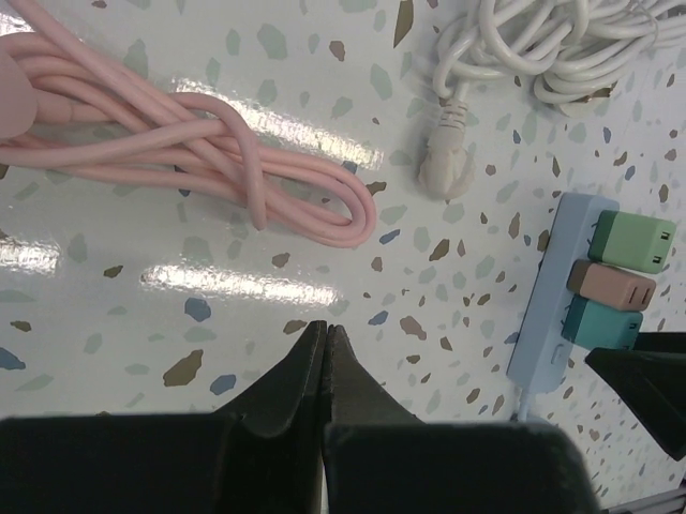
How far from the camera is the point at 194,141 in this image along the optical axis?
0.169 m

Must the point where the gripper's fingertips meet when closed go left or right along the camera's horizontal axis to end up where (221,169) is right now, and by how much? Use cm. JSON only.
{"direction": "left", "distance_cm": 4.7}

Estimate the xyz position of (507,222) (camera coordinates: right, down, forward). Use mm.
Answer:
(122, -30, 322)

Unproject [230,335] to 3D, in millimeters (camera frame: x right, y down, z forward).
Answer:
(-68, 43, 240)

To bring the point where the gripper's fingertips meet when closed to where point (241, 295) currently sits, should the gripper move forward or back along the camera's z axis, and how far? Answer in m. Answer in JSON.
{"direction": "forward", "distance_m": 0.089}

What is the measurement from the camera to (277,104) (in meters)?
0.217

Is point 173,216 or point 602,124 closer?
point 173,216

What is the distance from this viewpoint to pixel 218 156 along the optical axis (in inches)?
6.98

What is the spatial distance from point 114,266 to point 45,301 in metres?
0.033

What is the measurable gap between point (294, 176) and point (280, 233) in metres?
0.038

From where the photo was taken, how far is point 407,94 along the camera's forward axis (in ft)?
0.822

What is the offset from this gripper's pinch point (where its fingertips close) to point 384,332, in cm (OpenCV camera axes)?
(3.2, 2.6, 14.6)

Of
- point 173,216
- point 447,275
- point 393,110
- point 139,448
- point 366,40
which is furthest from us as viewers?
point 447,275

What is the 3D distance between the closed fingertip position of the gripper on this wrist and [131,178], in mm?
100

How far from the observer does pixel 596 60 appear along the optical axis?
0.272 metres

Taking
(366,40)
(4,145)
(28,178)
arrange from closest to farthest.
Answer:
(4,145) → (28,178) → (366,40)

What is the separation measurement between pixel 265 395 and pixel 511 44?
0.248m

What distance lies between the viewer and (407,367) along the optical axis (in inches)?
12.38

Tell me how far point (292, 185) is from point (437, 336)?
0.545 ft

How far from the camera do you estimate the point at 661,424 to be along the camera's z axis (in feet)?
0.873

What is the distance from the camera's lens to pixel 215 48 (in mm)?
196

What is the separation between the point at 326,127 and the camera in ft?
0.764

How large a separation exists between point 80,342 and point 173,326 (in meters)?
0.043

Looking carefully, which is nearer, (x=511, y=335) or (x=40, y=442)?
(x=40, y=442)

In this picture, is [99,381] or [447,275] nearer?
[99,381]

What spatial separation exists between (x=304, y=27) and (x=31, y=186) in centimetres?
14.8

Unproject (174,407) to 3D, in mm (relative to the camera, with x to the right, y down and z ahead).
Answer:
(-100, 84, 236)
